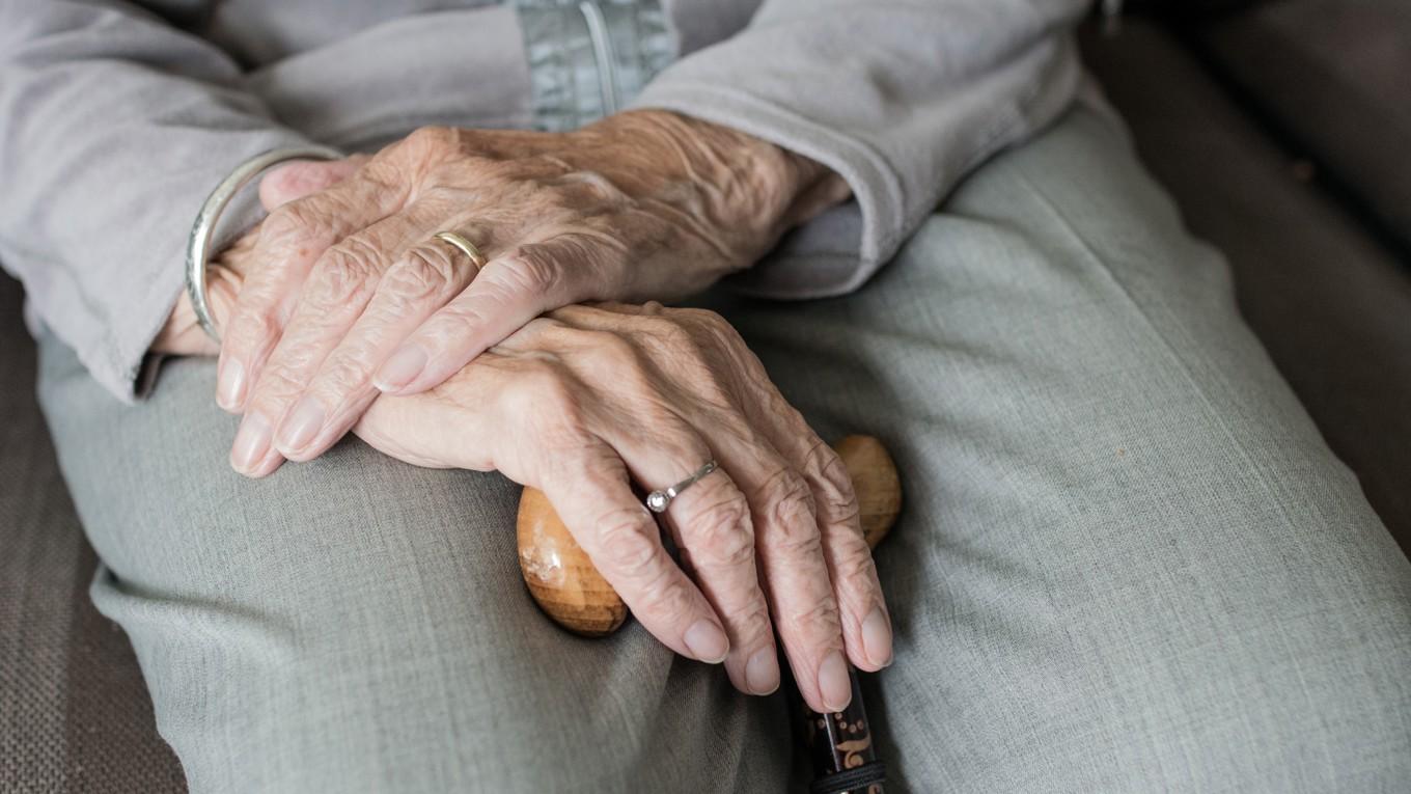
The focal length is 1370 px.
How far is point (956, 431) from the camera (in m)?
0.467
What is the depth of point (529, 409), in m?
0.389
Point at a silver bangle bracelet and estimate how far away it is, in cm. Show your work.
Position in the image: (219, 207)
Edges: (187, 294), (284, 147)
Size in pixels = √((284 − 187)² + (294 − 147)²) = 176 px
Physical size ≈ 5.8 cm
Distance = focal length × physical size / size in pixels = 1370 × 5.8 / 176 = 45.1 cm
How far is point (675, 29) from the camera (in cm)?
57.2
